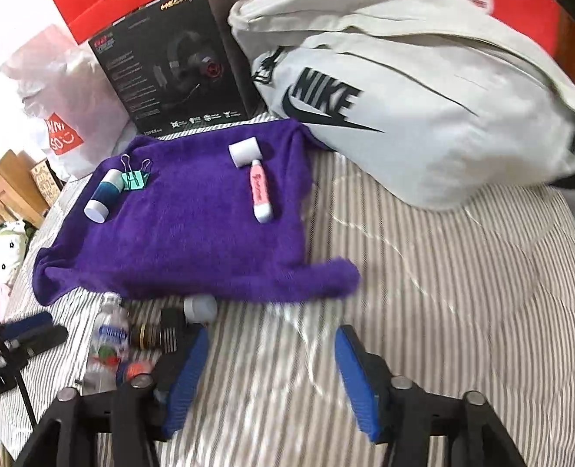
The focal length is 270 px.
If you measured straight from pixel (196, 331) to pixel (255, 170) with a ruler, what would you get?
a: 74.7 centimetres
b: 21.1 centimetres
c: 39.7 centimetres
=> b
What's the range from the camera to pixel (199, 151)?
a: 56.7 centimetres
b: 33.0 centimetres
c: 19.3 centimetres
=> b
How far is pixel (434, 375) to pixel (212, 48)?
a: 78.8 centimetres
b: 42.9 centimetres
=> b
